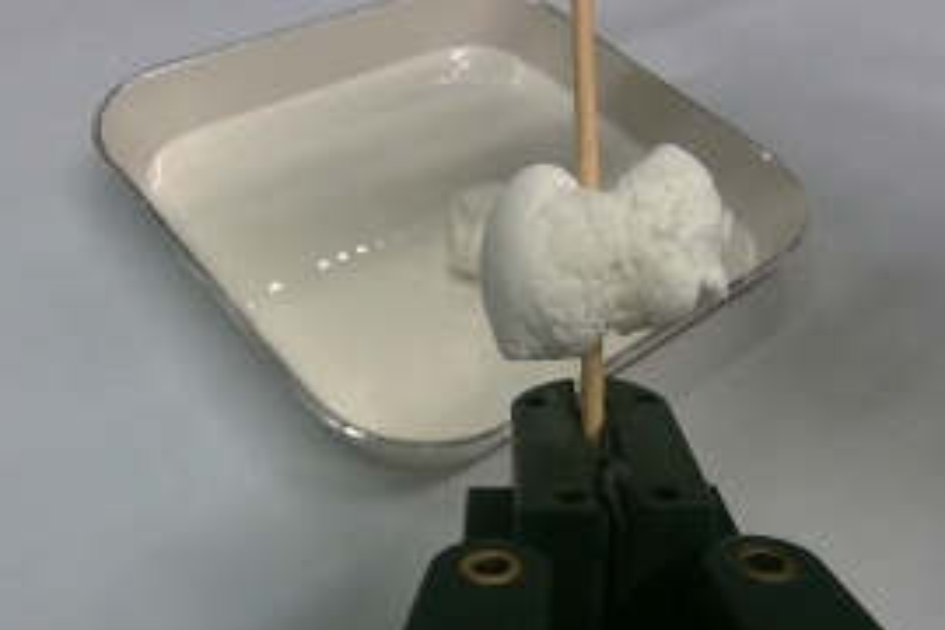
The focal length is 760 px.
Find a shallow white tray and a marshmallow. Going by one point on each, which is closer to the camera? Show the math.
Shallow white tray: at (295, 145), depth: about 22.0 cm
Marshmallow: at (600, 260), depth: about 9.1 cm
Comparison: 9.1 < 22.0
Closer to the camera: marshmallow
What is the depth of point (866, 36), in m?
0.306
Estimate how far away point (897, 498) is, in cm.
17.5
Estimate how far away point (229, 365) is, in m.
0.175
